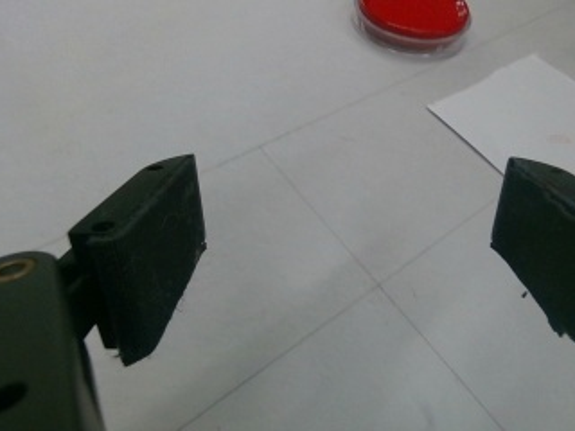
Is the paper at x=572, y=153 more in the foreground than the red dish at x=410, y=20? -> yes
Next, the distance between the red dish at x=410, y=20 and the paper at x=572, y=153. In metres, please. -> The distance is about 0.130 metres.
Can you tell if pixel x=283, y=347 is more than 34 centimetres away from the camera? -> no
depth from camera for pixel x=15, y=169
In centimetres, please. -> Depth: 19.0 centimetres.
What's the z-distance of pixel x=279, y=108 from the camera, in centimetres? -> That's 21.7 centimetres.
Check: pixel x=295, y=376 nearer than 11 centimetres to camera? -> no
